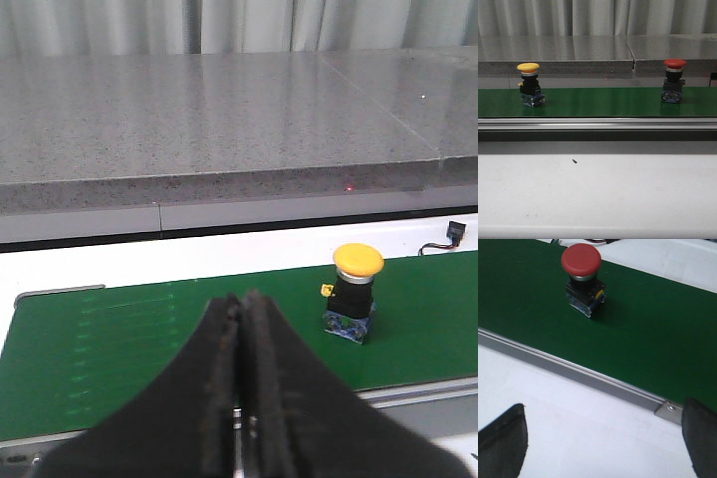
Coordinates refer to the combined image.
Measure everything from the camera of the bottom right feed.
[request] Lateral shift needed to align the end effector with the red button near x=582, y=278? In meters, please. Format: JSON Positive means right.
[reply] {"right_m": -0.023}
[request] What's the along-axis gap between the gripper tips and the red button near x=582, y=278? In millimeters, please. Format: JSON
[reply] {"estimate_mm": 140}
